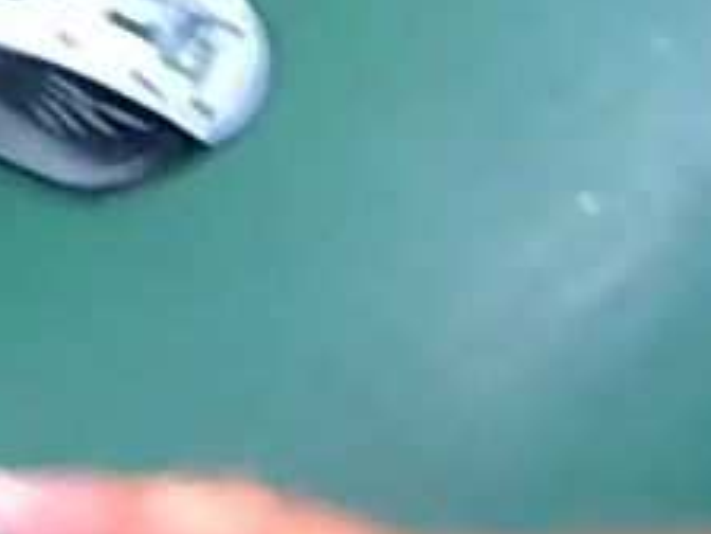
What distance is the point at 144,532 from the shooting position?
27.4cm

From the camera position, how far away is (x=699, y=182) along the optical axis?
483 mm

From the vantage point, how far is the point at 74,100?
437 mm

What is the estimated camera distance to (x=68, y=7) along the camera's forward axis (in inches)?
17.05

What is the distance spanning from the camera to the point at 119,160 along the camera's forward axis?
452mm

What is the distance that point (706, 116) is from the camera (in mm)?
484
